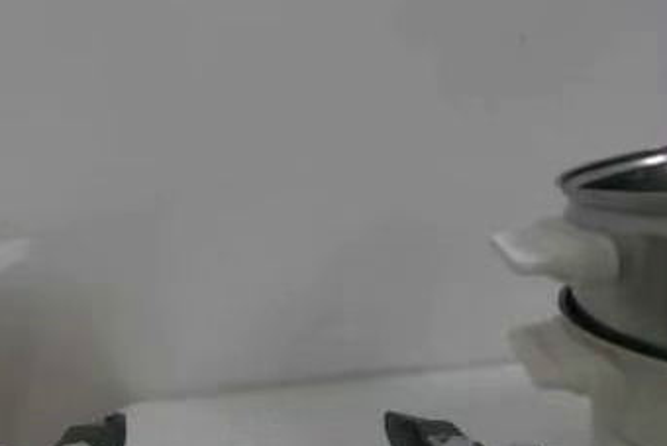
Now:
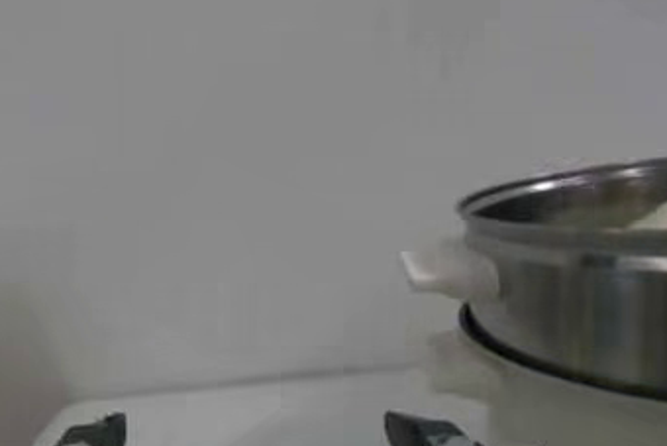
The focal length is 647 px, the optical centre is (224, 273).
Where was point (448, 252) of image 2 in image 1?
[550, 232]
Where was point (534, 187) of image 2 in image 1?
[645, 161]
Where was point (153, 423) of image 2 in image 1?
[207, 424]
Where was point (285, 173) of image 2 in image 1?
[348, 161]
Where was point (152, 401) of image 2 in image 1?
[208, 401]
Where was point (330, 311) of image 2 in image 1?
[398, 306]
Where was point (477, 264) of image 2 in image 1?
[589, 241]
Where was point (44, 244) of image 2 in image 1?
[99, 241]
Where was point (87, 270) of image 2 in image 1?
[143, 266]
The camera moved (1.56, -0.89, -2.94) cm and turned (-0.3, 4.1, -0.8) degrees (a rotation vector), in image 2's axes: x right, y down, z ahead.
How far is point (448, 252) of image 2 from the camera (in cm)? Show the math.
Match in image 1: (550, 232)
Lens distortion: small
With the camera's turn undone = (550, 232) rotated by (0.3, -4.1, 0.8) degrees = (495, 234)
Shift in x = 495 - 448 = 47 px
Pixels from centre = 495 - 224 = 271 px
Depth = (focal length * move right - pixels from centre * move ahead) / shift = (647 * 1.56 - 271 * (-2.94)) / 47 = (1009.32 - (-796.74)) / 47 = 1806.06 / 47 = 38.4 cm
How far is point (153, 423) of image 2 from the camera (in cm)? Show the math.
Match in image 1: (207, 424)
Lens distortion: small
With the camera's turn undone = (207, 424) rotated by (0.3, -4.1, 0.8) degrees = (158, 421)
Shift in x = 158 - 153 = 5 px, too small to triangulate
Depth by eye ~ 68.3 cm
